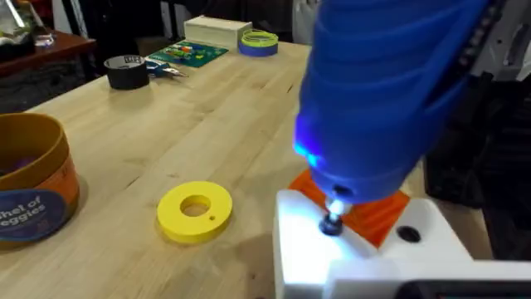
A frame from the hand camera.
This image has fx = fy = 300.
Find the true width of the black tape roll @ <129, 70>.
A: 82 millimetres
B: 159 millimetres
A
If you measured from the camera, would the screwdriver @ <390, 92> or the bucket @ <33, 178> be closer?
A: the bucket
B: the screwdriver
B
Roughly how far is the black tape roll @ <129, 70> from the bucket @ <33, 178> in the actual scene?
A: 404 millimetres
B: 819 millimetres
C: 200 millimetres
A
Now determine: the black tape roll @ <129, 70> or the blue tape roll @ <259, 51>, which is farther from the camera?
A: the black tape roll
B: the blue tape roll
B
